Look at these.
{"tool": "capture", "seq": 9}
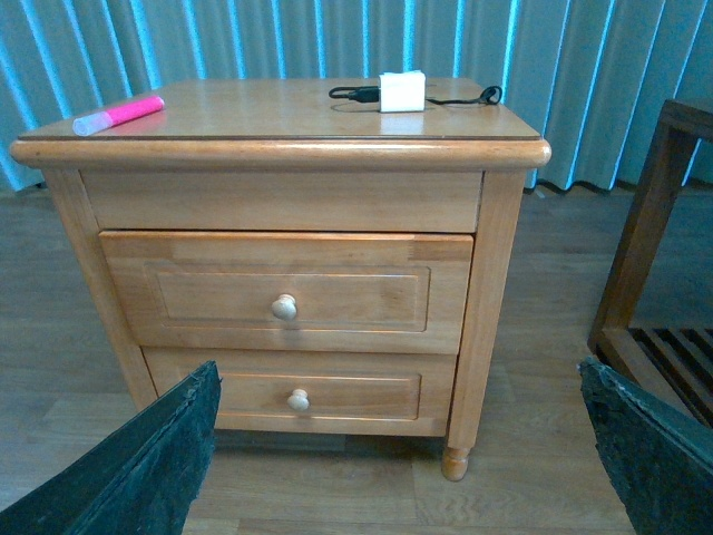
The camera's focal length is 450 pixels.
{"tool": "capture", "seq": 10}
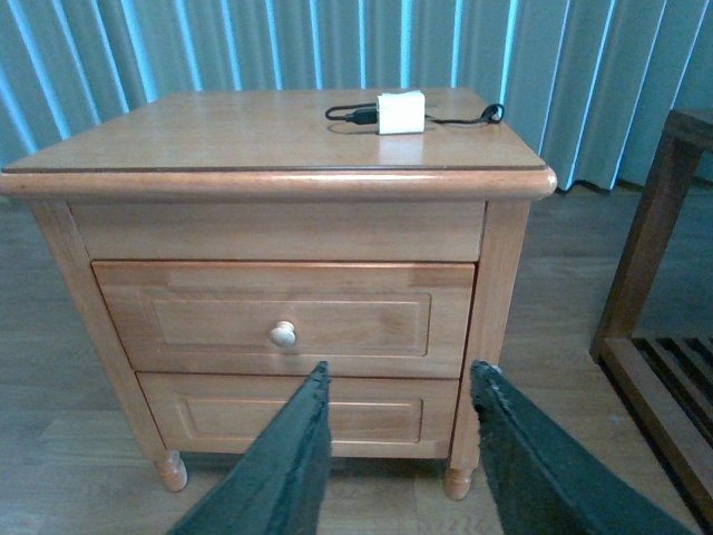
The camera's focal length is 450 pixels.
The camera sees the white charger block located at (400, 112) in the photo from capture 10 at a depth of 17.4 inches.
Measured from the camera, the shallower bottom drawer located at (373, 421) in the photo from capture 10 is 20.9 inches away.
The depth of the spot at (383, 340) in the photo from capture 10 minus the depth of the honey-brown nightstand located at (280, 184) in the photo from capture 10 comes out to 3.7 inches.
